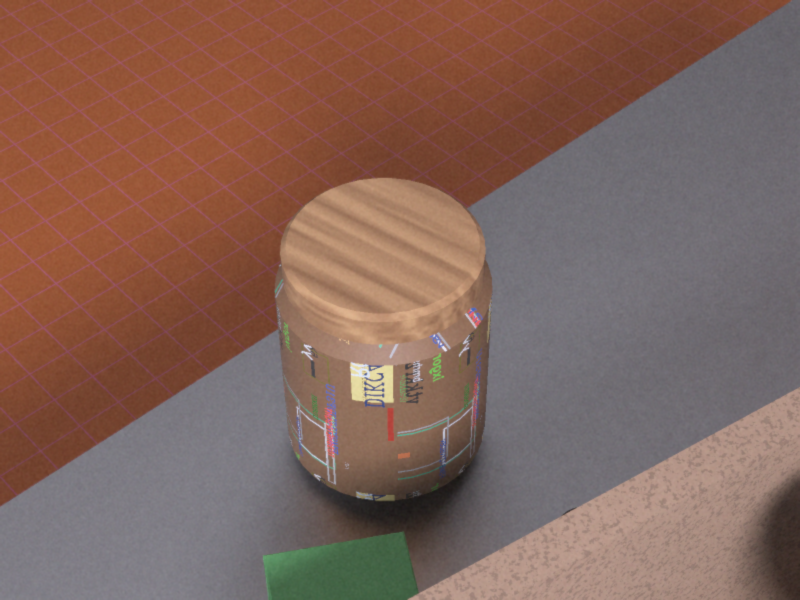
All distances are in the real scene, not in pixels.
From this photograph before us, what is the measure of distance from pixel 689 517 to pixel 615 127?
321 millimetres

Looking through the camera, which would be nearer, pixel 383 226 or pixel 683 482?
pixel 683 482

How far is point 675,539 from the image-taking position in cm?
42.7

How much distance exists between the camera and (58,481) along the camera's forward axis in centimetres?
56.8

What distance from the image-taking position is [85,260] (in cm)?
155.1

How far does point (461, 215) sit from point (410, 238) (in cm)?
2.1

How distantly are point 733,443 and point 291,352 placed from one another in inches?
6.45

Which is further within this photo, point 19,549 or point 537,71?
point 537,71

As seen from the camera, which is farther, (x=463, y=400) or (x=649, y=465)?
(x=649, y=465)

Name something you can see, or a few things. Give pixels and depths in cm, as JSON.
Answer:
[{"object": "jar", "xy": [384, 337], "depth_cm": 49.3}]

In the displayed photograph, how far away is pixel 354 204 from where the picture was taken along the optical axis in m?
0.524

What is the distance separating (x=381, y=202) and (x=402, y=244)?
2.2 cm

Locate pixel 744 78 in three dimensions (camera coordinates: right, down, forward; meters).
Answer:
(0.169, -0.109, 0.735)

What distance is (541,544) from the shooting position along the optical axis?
1.323 ft

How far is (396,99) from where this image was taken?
1.731 m

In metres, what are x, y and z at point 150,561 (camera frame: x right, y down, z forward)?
(-0.090, 0.095, 0.543)

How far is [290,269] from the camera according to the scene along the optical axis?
0.502 meters

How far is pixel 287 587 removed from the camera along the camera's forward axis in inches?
19.43
